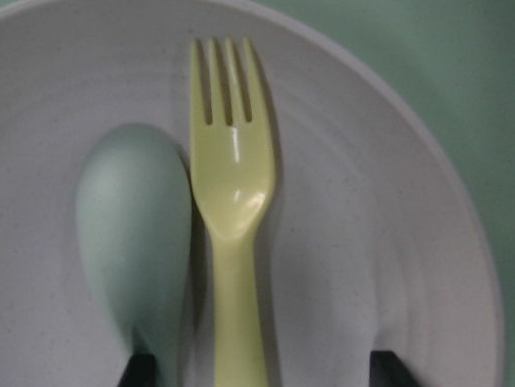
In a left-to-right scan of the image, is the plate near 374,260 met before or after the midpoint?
after

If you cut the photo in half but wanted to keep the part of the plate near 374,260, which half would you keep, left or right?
right

